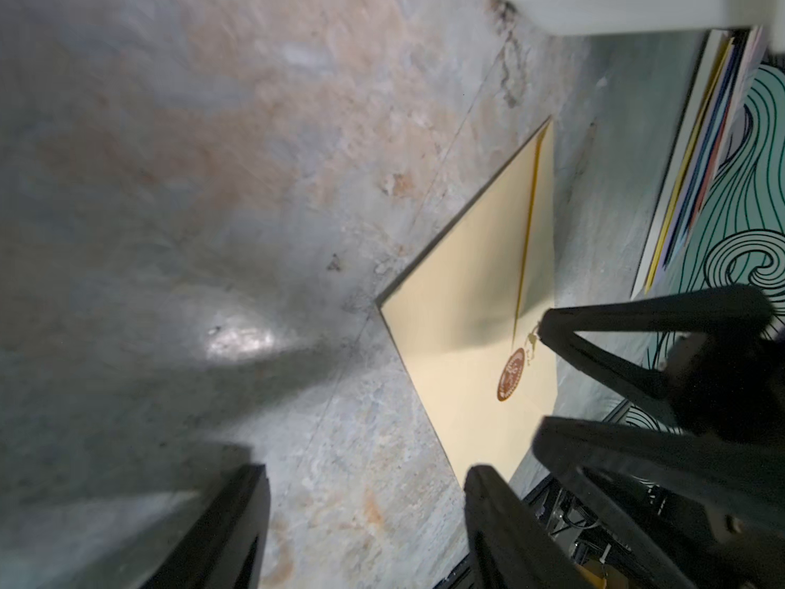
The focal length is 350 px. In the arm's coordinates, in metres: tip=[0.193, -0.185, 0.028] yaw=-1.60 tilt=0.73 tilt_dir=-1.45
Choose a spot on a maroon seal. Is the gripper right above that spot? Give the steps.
Maroon seal: pixel (515, 366)
Going straight down, the gripper lands at: (320, 431)
Offset right in the image: about 0.133 m
Offset up in the image: about -0.037 m (measured in the arm's xy plane; from this camera angle, the point appears above the landing spot)
Image right, in the arm's axes = (cos(yaw), sin(yaw)) = (cos(-1.60), sin(-1.60)) = (-0.029, -1.000)
Image up, in the arm's axes = (-sin(yaw), cos(yaw)) = (1.000, -0.029)
Move = offset right * image right + offset up * image up = 0.133 * (-0.029, -1.000) + (-0.037) * (1.000, -0.029) = (-0.041, -0.132) m
Target = tip + move = (0.193, -0.185) + (-0.041, -0.132) = (0.152, -0.317) m
Length of the move = sqrt((-0.041)^2 + (-0.132)^2) = 0.138 m
Lined up (within 0.02 m)? 0.138 >= 0.02, so no
